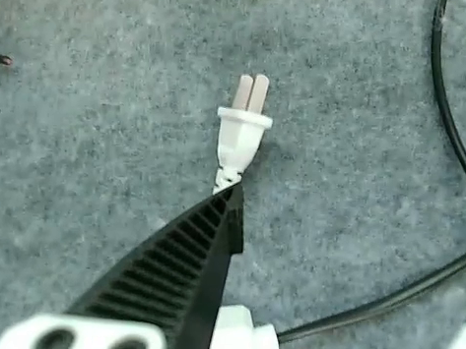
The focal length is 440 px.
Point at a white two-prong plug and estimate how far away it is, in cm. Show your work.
Position in the image: (243, 125)
Edges: (241, 176), (247, 76)
Span in the image = √((247 − 241)² + (176 − 76)²) = 100 px
Real span ≈ 4.0 cm
Distance from the camera = focal length × real span / span in the image = 440 × 4.0 / 100 = 17.6 cm
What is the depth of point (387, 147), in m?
0.176
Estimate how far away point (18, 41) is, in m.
0.205
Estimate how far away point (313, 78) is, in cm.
18.5
